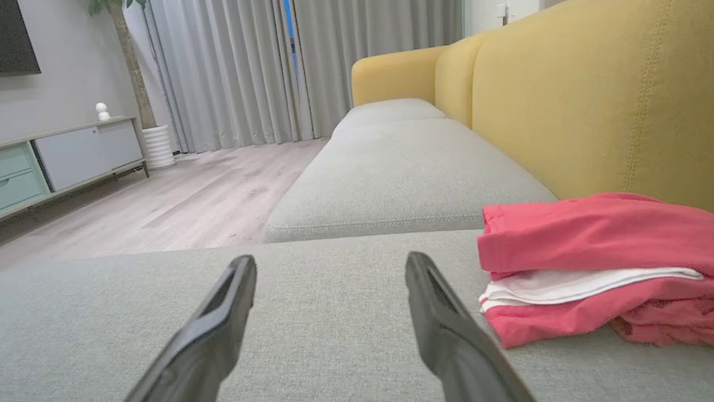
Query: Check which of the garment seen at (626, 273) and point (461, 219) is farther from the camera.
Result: point (461, 219)
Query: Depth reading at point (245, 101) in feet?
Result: 12
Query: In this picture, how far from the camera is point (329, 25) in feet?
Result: 12
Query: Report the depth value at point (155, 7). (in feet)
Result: 12
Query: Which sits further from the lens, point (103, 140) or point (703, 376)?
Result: point (103, 140)
